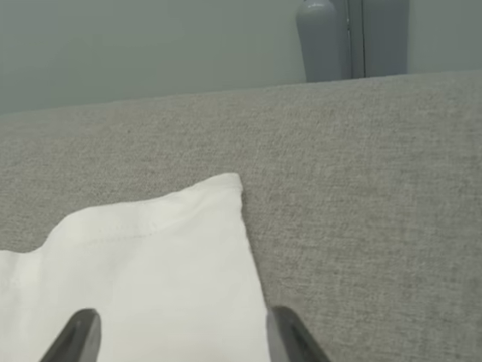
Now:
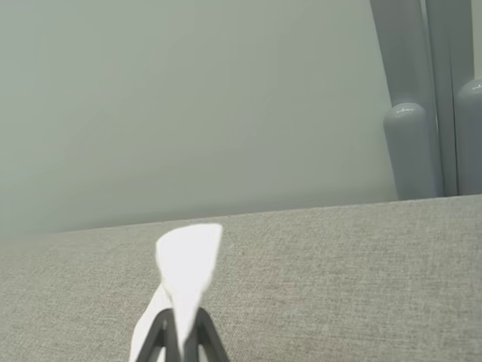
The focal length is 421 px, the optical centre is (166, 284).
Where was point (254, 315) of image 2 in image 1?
[127, 184]
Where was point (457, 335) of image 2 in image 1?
[283, 192]
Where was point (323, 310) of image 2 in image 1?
[184, 176]
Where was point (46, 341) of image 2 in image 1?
out of view
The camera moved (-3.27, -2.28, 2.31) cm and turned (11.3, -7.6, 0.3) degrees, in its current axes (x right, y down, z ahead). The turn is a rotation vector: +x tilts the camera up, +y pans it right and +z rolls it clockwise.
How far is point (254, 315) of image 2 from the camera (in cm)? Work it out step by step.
Same point in image 1: (127, 184)
Lens distortion: small
Corrected for the turn = (127, 184) rotated by (-11.3, 7.6, -0.3) degrees = (183, 269)
Shift in x = 183 - 254 = -71 px
Pixels from centre = 183 - 166 = 17 px
Depth = (focal length * move right - pixels from centre * move ahead) / shift = (421 * (-3.27) - 17 * 2.31) / (-71) = (-1376.67 - 39.27) / (-71) = -1415.94 / (-71) = 19.9 cm
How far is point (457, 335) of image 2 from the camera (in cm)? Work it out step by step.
Same point in image 1: (283, 192)
Lens distortion: small
Corrected for the turn = (283, 192) rotated by (-11.3, 7.6, -0.3) degrees = (342, 274)
Shift in x = 342 - 457 = -115 px
Pixels from centre = 342 - 166 = 176 px
Depth = (focal length * move right - pixels from centre * move ahead) / shift = (421 * (-3.27) - 176 * 2.31) / (-115) = (-1376.67 - 406.56) / (-115) = -1783.23 / (-115) = 15.5 cm
